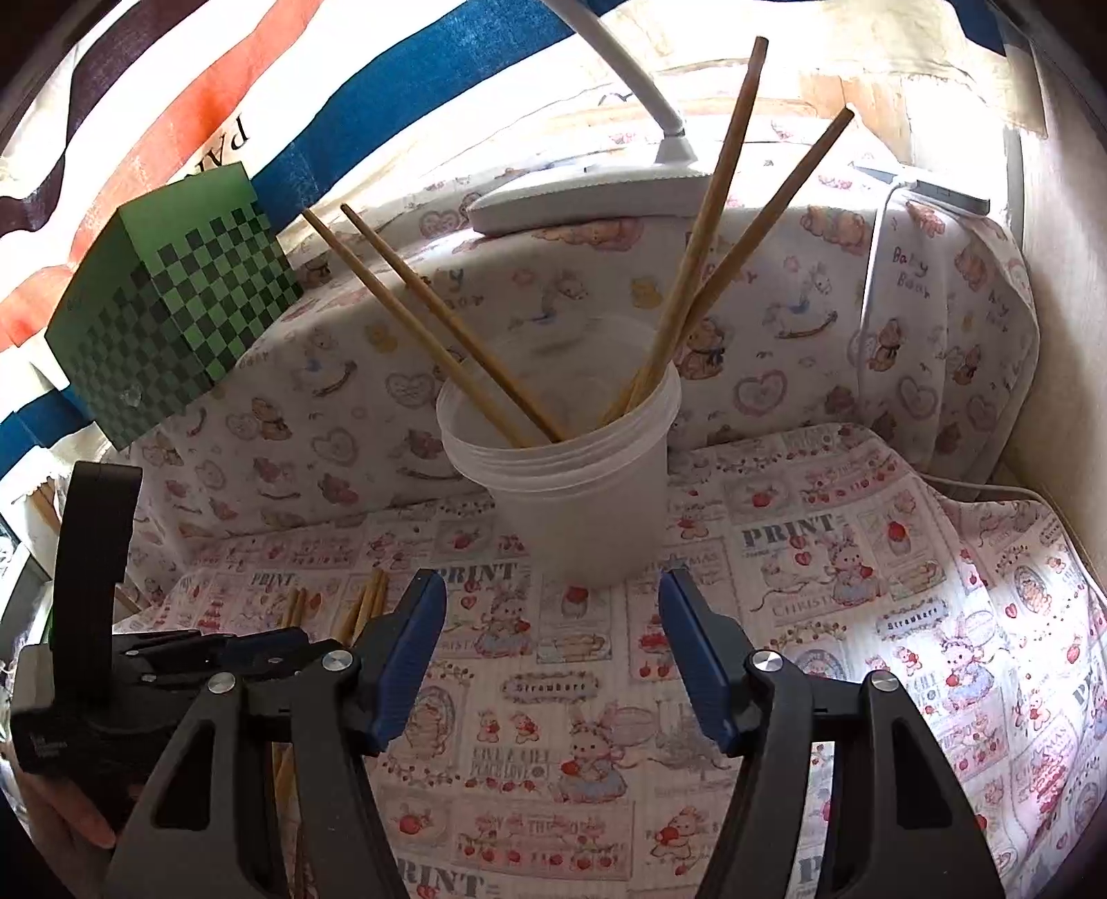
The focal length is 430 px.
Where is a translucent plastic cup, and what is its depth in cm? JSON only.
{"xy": [586, 503], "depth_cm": 15.2}
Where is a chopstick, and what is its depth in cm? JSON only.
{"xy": [421, 288], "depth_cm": 17.7}
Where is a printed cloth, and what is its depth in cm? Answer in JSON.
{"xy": [551, 763], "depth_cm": 14.5}
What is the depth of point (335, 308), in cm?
19.3
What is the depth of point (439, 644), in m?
0.201
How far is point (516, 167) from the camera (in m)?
0.236
